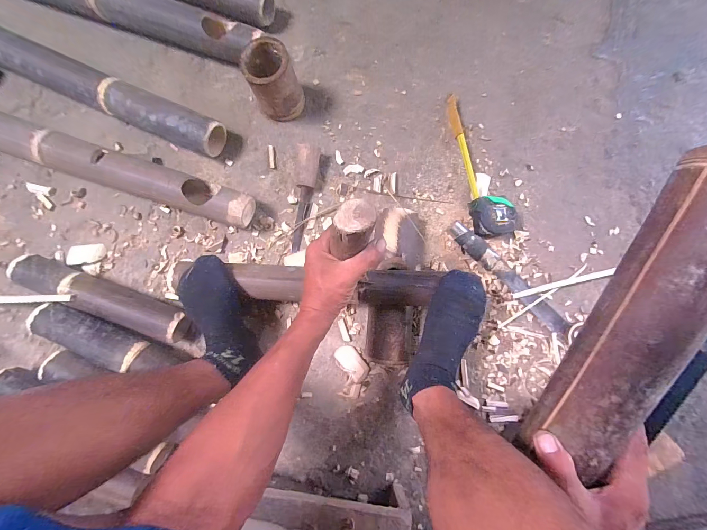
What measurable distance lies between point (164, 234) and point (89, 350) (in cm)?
23.2

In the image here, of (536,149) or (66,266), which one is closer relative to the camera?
(66,266)

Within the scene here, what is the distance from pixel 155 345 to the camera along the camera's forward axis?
0.53 meters

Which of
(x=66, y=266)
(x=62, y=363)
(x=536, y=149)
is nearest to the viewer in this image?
(x=62, y=363)

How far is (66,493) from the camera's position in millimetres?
260

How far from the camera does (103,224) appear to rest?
58.8 centimetres

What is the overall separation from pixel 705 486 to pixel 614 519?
0.56 m

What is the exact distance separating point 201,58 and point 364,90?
1.125 feet

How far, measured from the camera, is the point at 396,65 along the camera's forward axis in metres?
0.65

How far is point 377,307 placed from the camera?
0.52 m

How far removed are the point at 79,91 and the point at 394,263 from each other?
2.168 feet

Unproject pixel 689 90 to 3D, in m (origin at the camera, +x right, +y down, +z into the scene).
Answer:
(0.721, -0.376, 0.650)

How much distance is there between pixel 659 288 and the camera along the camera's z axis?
226mm

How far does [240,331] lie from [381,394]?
280mm

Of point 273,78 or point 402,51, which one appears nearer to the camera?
point 273,78

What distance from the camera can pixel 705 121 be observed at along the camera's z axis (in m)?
0.64

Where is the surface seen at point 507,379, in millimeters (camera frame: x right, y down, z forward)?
(289, 216, 569)

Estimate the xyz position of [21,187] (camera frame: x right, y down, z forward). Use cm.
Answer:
(-65.0, -15.2, 59.3)

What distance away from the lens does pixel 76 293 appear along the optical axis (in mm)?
521

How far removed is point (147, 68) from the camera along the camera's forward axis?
2.029 ft

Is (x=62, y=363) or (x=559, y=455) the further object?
(x=62, y=363)

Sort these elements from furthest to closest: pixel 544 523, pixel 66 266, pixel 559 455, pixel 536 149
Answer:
pixel 536 149, pixel 66 266, pixel 559 455, pixel 544 523

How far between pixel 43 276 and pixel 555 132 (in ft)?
3.32
